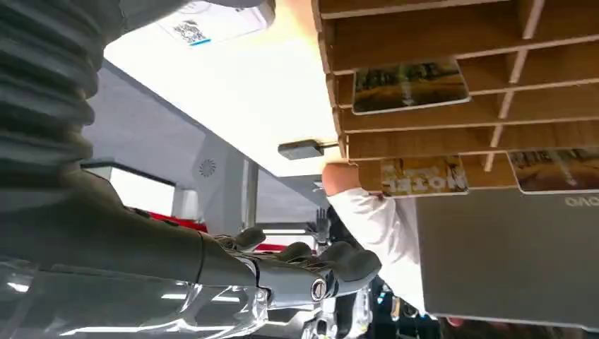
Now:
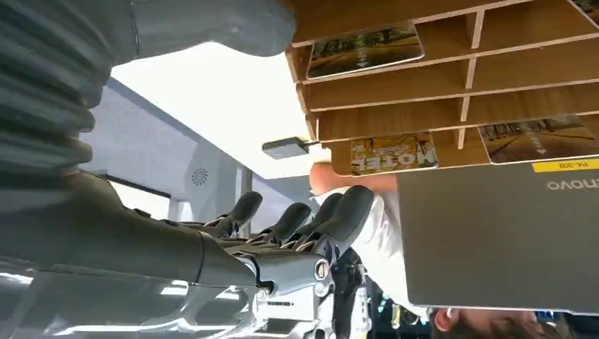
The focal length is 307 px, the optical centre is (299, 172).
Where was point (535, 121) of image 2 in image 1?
[565, 150]
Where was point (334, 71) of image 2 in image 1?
[378, 107]
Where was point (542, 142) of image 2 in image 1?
[572, 173]
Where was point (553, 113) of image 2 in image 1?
[583, 143]
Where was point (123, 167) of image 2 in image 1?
[130, 154]
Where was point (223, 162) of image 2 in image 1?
[231, 154]
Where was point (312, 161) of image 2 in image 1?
[325, 161]
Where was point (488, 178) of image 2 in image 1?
[506, 191]
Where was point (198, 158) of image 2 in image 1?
[206, 150]
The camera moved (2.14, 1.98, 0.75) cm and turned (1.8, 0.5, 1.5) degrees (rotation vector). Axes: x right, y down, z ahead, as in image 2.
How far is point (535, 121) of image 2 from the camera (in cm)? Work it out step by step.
Match in image 1: (565, 150)
Lens distortion: small
With the camera's turn undone = (565, 150) rotated by (-1.8, -0.5, -1.5) degrees = (559, 153)
Shift in y = 153 − 121 = 32 px
Pixels from centre = 153 − 172 = -19 px
Depth = (focal length × move down − pixels from centre × move ahead) ÷ shift = (307 × 1.98 − (-19) × 0.75) ÷ 32 = (607.86 − (-14.25)) ÷ 32 = 622.11 ÷ 32 = 19.4 cm
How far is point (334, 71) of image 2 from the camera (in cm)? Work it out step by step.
Match in image 1: (378, 107)
Lens distortion: small
With the camera's turn undone = (378, 107) rotated by (-1.8, -0.5, -1.5) degrees = (373, 115)
Shift in y = 115 − 71 = 44 px
Pixels from centre = 115 − 172 = -57 px
Depth = (focal length × move down − pixels from centre × move ahead) ÷ shift = (307 × 1.98 − (-57) × 0.75) ÷ 44 = (607.86 − (-42.75)) ÷ 44 = 650.61 ÷ 44 = 14.8 cm
